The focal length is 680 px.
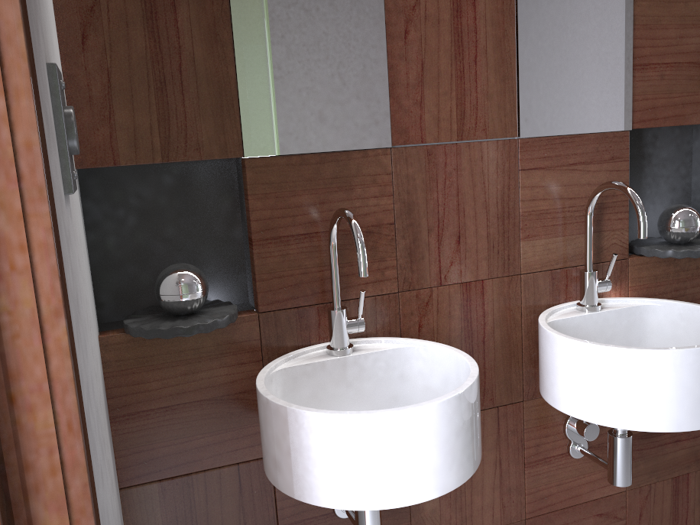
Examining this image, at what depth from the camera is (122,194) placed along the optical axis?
1387 millimetres

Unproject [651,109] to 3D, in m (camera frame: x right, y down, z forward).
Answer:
(0.74, -0.37, 1.66)

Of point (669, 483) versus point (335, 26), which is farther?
point (669, 483)

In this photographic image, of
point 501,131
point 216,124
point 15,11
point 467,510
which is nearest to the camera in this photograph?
point 15,11

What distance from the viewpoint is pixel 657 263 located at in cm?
174

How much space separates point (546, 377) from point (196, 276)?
77 cm

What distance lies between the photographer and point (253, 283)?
1419mm

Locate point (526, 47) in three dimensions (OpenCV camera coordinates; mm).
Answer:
(393, -480, 1512)

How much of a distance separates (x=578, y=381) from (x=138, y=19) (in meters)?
1.10

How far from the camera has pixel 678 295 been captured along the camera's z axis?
1776mm

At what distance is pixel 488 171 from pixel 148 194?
0.74m

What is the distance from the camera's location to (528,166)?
1.56 metres

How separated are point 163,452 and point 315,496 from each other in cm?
41

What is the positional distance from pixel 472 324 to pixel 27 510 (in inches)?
43.3

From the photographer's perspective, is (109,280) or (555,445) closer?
(109,280)

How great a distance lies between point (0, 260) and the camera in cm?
62

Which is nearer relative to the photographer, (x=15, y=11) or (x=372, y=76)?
(x=15, y=11)

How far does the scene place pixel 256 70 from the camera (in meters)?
1.32

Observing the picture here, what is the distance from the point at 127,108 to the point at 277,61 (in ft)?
0.99

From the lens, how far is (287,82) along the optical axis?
134cm

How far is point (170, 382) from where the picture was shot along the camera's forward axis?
136 centimetres

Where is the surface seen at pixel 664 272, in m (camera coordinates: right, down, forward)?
(0.81, 0.03, 1.75)

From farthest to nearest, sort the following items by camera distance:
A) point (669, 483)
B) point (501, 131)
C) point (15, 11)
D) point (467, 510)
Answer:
point (669, 483) > point (467, 510) > point (501, 131) > point (15, 11)
